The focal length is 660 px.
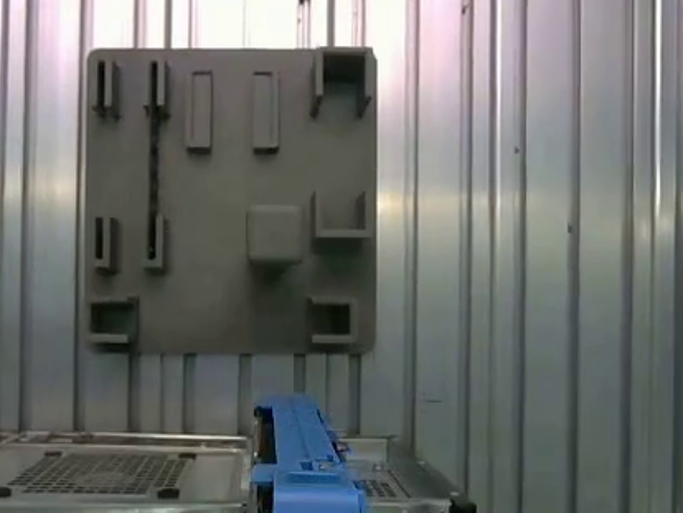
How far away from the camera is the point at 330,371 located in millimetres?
473

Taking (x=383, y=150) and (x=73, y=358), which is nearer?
(x=73, y=358)

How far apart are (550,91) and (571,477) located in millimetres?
284

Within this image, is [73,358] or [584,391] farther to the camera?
[584,391]

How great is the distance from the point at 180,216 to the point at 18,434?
190mm

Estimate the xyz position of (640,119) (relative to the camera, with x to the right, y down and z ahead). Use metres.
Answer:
(0.219, -0.100, 0.518)

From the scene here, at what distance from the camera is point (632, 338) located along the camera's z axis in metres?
0.50

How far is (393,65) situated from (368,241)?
0.13 metres

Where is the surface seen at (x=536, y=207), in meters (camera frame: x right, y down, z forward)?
(0.142, -0.035, 0.503)

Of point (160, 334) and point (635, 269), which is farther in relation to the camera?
point (635, 269)

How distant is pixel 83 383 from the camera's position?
1.487 ft

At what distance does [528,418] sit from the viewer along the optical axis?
1.603 feet

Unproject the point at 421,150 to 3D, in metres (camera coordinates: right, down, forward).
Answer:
(0.057, -0.076, 0.496)

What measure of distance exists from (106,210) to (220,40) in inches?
5.90

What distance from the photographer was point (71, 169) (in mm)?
461

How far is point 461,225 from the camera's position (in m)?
0.50

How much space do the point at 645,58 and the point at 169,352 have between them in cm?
41.2

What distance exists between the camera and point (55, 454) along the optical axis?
370 mm

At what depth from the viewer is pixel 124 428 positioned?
452 mm

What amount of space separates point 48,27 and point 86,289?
19.5 centimetres

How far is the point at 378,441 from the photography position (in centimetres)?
46.3
